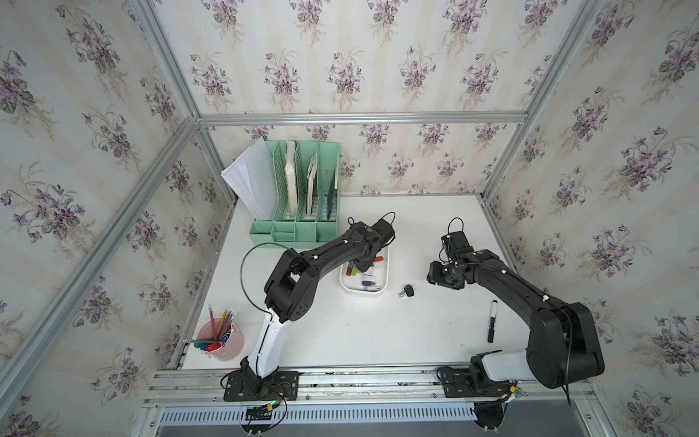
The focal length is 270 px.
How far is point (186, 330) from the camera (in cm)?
89.6
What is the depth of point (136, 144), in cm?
71.6
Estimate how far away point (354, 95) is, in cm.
93.9
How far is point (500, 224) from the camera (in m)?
1.189
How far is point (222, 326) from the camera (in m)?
0.762
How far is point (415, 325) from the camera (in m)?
0.864
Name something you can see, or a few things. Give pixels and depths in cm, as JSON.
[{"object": "beige notebook in organizer", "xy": [314, 164], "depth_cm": 104.1}, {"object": "aluminium frame rail", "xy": [462, 117], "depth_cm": 98.0}, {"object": "white book in organizer", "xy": [290, 169], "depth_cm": 94.5}, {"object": "pink pen cup", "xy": [218, 338], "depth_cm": 77.6}, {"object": "white paper stack", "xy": [252, 177], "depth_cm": 96.5}]
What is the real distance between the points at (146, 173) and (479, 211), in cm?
123.6
